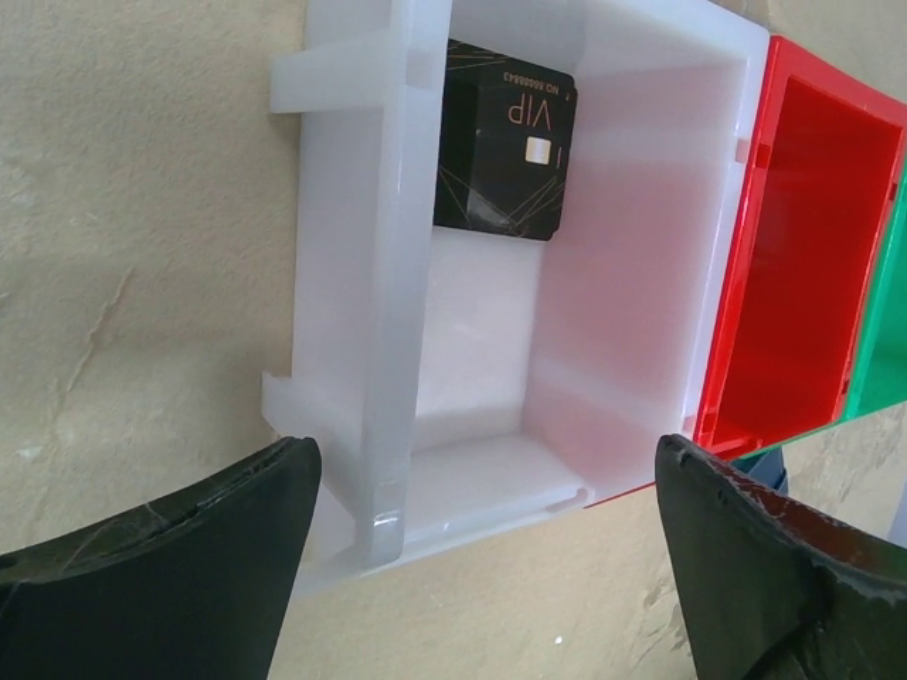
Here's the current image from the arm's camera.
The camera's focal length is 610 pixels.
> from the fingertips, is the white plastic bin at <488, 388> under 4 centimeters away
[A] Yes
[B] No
B
